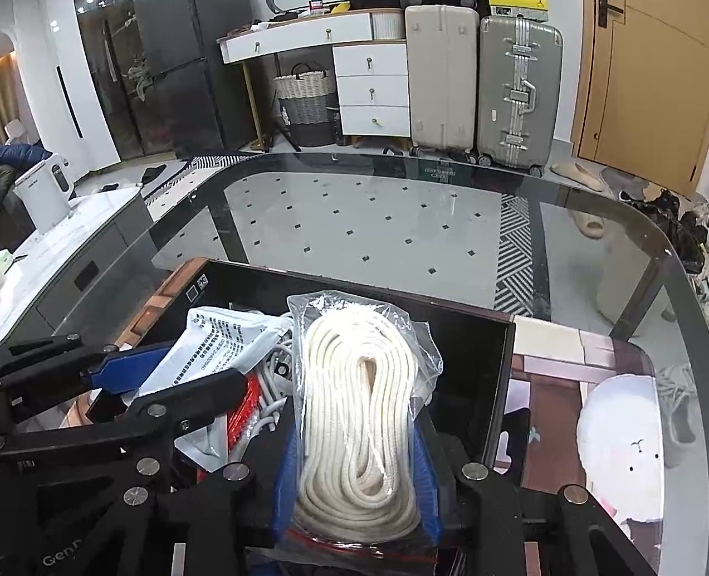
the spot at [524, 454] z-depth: 6.3 inches
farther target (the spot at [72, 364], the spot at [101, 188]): the spot at [101, 188]
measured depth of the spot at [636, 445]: 5.8 inches
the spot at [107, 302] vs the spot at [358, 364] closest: the spot at [358, 364]
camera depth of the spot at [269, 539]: 2.3 inches
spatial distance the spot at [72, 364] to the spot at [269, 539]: 4.7 inches
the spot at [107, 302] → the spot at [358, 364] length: 14.3 inches
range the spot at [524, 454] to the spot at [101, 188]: 117.1 inches
